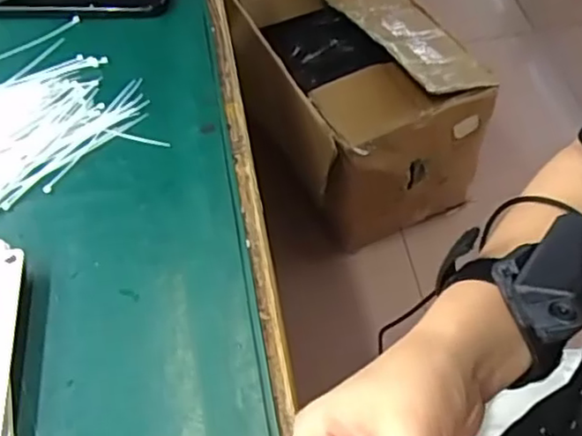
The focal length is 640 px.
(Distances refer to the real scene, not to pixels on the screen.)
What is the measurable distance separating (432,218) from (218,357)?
1.006 meters

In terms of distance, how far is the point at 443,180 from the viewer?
1.184 metres

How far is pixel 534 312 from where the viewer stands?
0.290 m

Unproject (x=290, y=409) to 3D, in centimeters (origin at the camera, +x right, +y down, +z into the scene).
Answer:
(0.0, 10.0, 33.3)

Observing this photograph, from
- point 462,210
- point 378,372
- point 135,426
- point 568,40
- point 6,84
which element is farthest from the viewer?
point 568,40

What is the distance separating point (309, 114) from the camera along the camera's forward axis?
116.8cm

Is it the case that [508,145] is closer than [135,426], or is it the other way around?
[135,426]

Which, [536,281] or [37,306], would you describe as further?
[37,306]

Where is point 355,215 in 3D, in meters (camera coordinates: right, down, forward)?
(0.119, -0.005, 1.173)

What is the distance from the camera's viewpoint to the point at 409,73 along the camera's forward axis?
3.649 feet

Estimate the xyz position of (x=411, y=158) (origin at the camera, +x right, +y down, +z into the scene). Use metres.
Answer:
(0.209, -0.104, 1.103)

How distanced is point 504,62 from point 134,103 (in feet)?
4.815

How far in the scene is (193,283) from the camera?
382 mm

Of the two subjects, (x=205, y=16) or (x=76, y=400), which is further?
(x=205, y=16)

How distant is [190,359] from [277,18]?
110.7cm

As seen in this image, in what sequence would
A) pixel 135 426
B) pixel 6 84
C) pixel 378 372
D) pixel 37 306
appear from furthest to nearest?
pixel 6 84 > pixel 37 306 > pixel 135 426 > pixel 378 372

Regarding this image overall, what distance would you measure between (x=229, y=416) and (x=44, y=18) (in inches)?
14.88

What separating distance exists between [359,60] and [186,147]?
3.493ft

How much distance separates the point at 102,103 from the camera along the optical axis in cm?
47.2

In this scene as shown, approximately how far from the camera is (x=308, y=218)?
1.246 meters

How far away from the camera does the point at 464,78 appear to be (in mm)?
1098

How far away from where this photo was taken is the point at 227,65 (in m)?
0.495

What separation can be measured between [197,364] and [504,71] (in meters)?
1.584
